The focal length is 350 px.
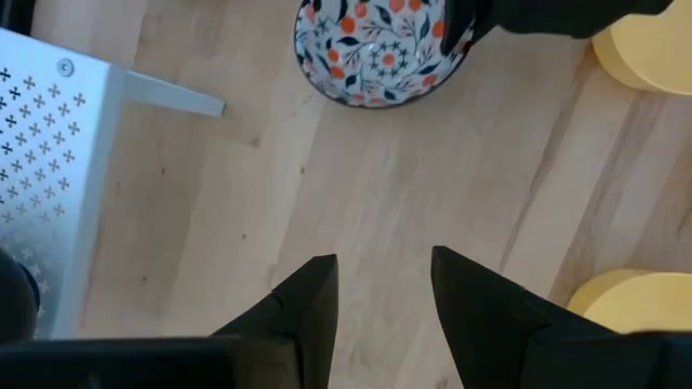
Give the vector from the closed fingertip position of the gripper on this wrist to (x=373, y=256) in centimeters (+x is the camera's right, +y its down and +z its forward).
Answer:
(1.2, 3.3, 20.4)

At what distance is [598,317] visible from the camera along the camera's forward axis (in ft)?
0.83

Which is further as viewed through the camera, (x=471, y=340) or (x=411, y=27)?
(x=411, y=27)

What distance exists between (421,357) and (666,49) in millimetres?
314

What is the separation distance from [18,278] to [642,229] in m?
0.42

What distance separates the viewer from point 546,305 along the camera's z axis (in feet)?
0.22

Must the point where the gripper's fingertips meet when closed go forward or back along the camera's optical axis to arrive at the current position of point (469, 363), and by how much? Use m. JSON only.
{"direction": "back", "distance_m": 0.029}

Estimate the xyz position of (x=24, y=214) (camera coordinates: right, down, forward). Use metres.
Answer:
(-0.189, 0.009, 0.201)

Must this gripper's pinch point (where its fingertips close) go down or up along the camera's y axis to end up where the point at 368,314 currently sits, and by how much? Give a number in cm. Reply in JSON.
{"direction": "down", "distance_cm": 8.8}

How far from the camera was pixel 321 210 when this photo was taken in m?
0.32

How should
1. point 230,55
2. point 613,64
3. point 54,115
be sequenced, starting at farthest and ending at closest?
point 230,55, point 613,64, point 54,115

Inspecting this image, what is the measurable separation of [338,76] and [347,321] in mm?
215

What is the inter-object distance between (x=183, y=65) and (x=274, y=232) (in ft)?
0.57

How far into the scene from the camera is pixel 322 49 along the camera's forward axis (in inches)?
10.31

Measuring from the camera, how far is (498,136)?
0.940 feet

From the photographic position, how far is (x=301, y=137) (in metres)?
0.31

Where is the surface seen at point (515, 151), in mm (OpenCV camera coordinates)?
(137, -38, 286)

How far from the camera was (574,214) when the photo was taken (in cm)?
28.5

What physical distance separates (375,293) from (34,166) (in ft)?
0.85

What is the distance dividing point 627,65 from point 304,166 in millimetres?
245

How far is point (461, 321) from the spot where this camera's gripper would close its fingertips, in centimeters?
3.3

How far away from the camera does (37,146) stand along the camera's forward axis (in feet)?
0.64

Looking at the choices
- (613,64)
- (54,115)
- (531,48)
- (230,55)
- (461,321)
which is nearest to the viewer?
(461,321)

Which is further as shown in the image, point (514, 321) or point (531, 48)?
point (531, 48)

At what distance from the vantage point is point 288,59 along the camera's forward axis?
30.3cm

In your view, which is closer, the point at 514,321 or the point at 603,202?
the point at 514,321

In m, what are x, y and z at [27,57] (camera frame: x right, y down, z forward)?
(-0.175, -0.077, 0.189)
